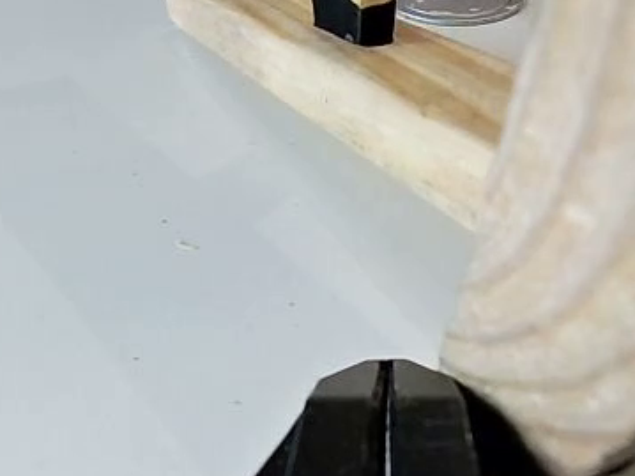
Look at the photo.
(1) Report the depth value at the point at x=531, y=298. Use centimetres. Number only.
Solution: 6.7
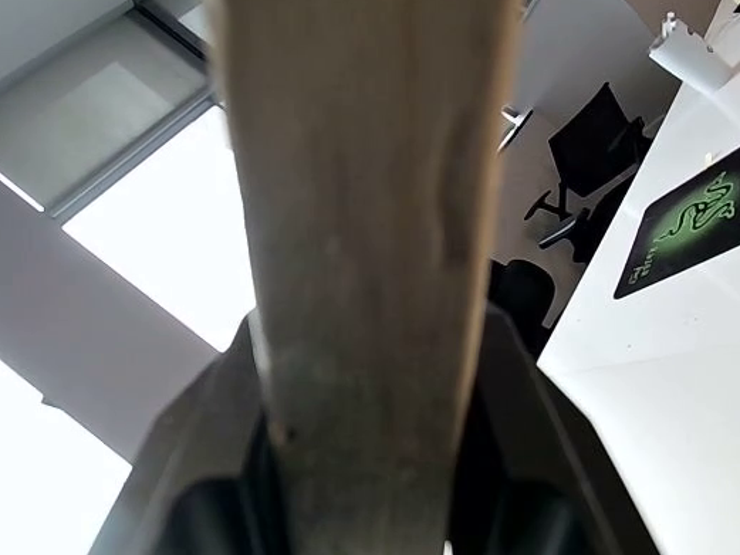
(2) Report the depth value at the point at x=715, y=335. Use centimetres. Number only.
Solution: 48.5
